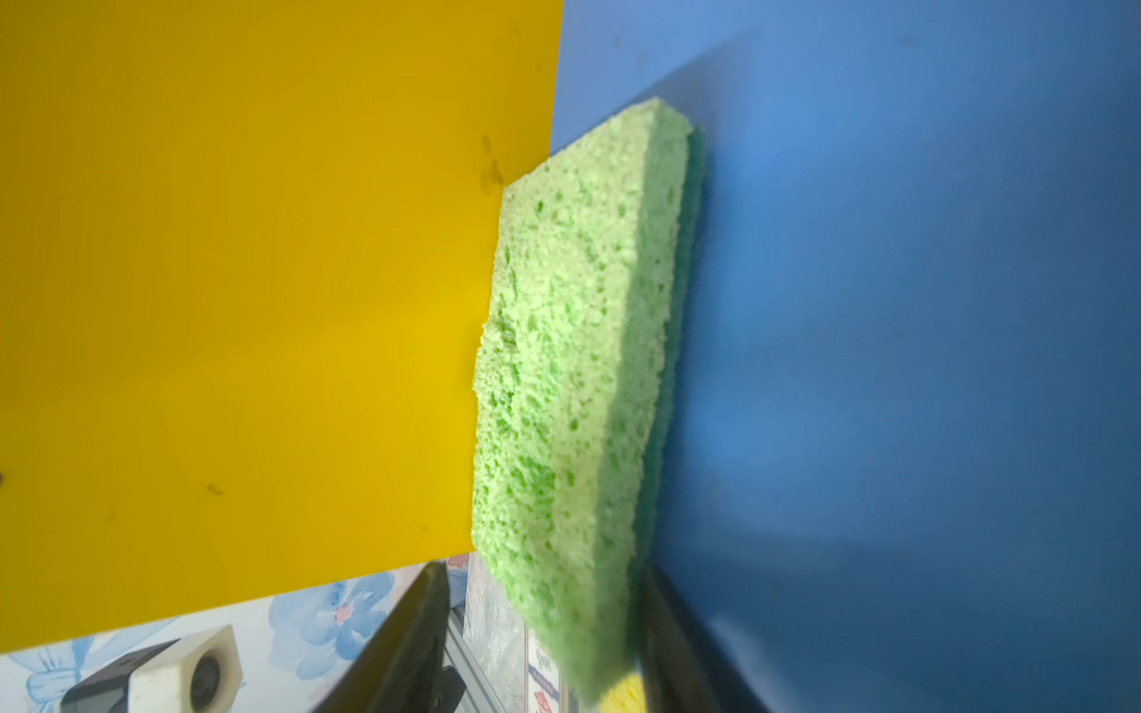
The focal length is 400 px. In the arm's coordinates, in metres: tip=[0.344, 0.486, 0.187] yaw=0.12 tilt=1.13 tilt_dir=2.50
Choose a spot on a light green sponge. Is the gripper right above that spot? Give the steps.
Light green sponge: pixel (572, 350)
Spot straight below the gripper: (535, 584)
Error right in the picture ≈ 0.012 m
Error up in the picture ≈ 0.052 m
Picture right, in the arm's axes = (cos(yaw), sin(yaw)) = (cos(0.12), sin(0.12)) = (0.993, 0.120)
Picture up, in the arm's axes = (-sin(yaw), cos(yaw)) = (-0.120, 0.993)
Move = error right · picture right + error up · picture up = 0.012 · (0.993, 0.120) + 0.052 · (-0.120, 0.993) = (0.006, 0.053) m
New position = tip + move = (0.344, 0.486) + (0.006, 0.053) = (0.350, 0.539) m
Length of the move = √(0.006² + 0.053²) = 0.053 m
Lined up (within 0.02 m)? 0.053 ≥ 0.02, so no
